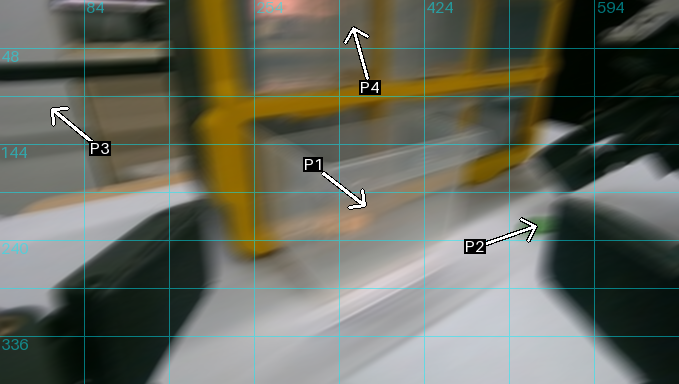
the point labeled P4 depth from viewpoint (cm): 25.3
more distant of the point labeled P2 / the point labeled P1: point labeled P2
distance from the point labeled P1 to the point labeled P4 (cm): 14.2
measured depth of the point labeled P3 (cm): 105.4
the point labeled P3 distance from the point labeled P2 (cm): 132.2
